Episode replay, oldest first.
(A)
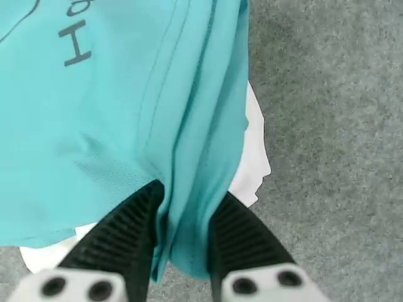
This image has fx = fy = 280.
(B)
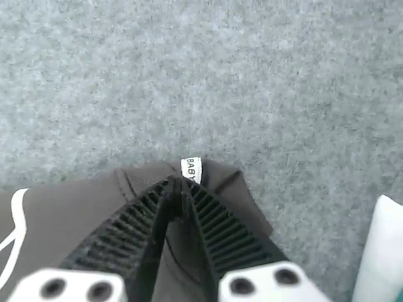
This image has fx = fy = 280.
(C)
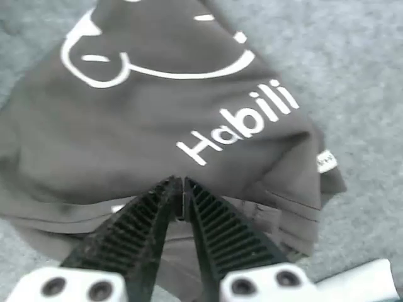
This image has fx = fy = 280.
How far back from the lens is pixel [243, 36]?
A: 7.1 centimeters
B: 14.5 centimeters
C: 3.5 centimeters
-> B
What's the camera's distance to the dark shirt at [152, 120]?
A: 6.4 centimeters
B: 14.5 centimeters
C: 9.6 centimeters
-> B
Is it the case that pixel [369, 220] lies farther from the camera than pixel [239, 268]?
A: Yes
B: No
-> A
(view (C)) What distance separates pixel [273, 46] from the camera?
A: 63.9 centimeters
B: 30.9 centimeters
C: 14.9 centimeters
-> C
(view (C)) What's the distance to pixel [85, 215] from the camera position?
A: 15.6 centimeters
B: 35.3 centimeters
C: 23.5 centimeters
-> A
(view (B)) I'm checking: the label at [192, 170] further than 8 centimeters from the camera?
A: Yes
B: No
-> A
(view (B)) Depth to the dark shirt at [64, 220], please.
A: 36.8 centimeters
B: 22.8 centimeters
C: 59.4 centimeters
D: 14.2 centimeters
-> D
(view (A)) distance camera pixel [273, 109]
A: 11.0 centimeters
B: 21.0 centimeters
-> B
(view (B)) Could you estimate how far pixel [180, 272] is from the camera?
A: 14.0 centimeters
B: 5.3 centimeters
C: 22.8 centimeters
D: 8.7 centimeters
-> A
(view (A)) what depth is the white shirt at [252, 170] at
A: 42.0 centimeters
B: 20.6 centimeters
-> B
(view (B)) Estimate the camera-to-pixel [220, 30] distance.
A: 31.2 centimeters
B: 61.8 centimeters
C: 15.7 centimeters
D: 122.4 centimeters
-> C
